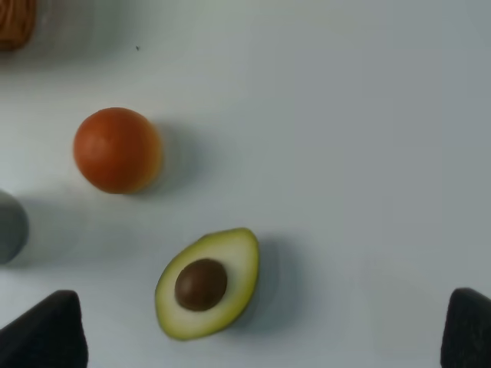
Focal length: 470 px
Which side of the fingers is the orange-red fruit at [116, 149] on, and how far over, in meters? A rough figure will do.

left by 0.09

What is the fingertip distance to the halved avocado at [206, 284], in meters? A rough figure will do. Leave out the unit.

0.20

Estimate how much forward motion is left before the fingertips draw even with the orange-red fruit at [116, 149]. In meters, please. A rough figure will do. Leave out the unit.

0.22

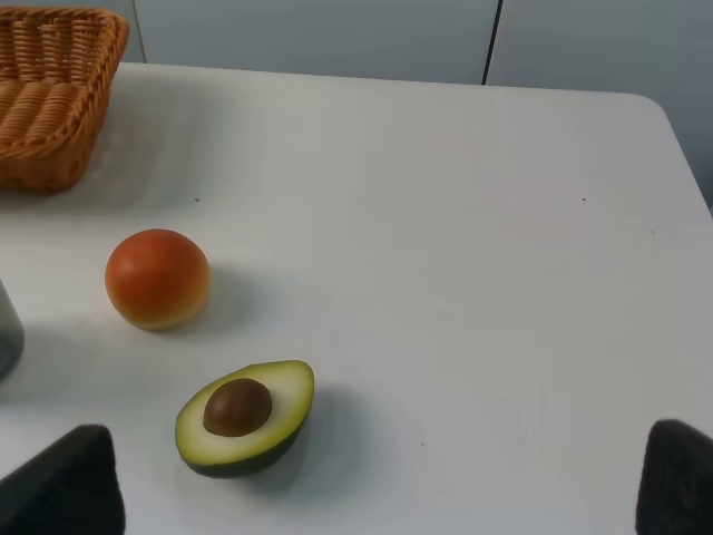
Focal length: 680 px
Which side of the fingers is the small orange-red fruit at [157, 280] on, and how far over, in meters? A rough figure will do.

left by 0.12

Estimate how much forward motion is left before the fingertips draw even with the small orange-red fruit at [157, 280]. In meters, please. A rough figure will do. Leave out the unit.

0.29

